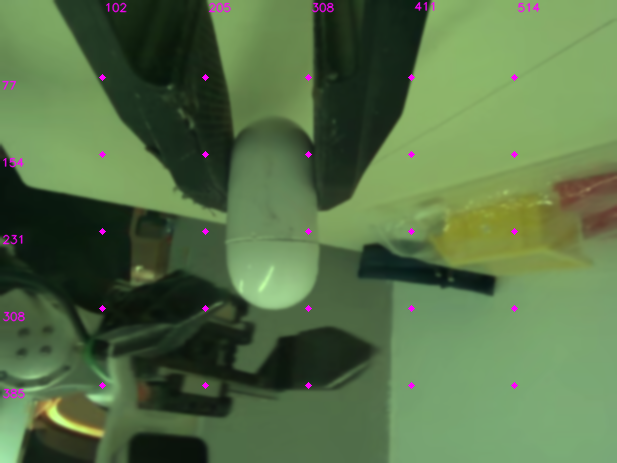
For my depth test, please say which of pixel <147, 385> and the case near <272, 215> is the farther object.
pixel <147, 385>
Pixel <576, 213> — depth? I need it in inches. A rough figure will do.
17
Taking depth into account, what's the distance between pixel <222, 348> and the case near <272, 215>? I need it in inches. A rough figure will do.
5
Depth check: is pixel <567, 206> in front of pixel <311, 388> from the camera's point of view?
no
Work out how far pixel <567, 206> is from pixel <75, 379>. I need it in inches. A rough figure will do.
20
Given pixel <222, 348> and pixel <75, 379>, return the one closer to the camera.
pixel <222, 348>
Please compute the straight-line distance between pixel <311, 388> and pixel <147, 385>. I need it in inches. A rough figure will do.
3
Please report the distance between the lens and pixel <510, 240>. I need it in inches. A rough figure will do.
19
